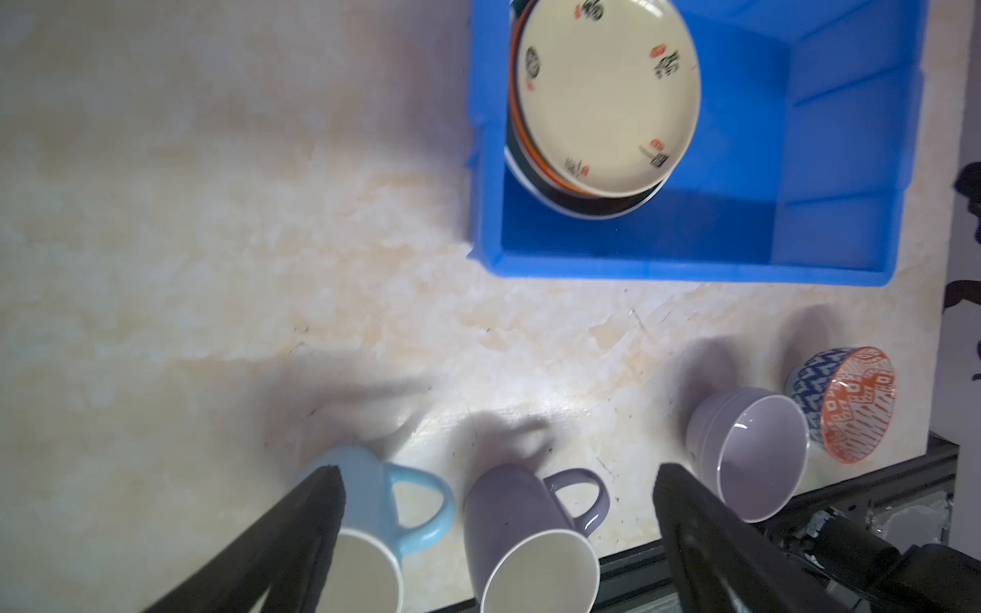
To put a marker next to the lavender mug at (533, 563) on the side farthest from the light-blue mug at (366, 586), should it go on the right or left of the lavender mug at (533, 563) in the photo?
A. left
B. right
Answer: B
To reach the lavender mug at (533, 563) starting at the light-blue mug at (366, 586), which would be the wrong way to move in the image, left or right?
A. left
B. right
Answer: A
